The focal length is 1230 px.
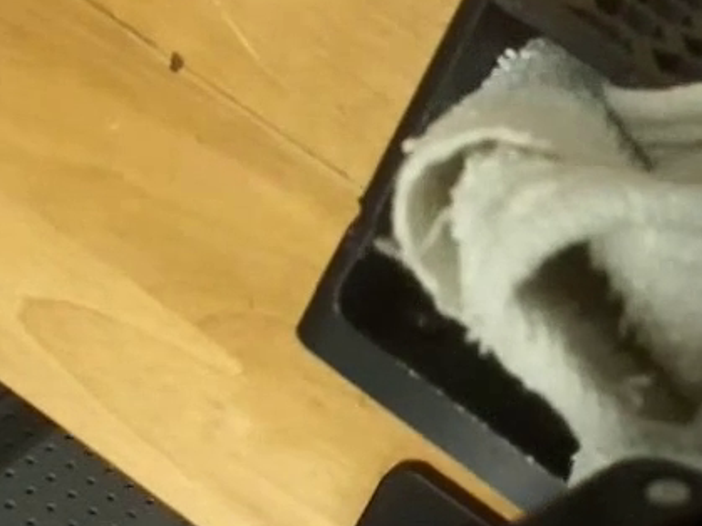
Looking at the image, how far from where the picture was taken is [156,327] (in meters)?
0.43

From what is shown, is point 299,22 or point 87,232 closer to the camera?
point 299,22

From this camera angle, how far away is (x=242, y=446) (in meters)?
0.43

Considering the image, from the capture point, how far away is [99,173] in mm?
423

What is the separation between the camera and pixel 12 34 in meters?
0.42

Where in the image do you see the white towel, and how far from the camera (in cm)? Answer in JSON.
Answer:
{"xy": [694, 223], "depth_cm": 14.7}

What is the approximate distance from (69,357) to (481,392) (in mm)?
267

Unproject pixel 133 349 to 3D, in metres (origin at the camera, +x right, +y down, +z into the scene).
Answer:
(-0.071, 0.029, 0.441)

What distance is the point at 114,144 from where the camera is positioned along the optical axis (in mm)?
417

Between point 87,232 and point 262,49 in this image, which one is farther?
point 87,232

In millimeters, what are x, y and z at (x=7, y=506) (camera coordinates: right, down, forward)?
(-289, 212, 1163)

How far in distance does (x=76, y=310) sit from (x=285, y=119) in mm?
116

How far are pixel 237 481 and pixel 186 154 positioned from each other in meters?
0.11

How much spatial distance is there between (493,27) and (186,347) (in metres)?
0.26

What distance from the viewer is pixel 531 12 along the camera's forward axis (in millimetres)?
188

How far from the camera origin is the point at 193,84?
0.39 meters

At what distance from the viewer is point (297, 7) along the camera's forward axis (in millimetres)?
365
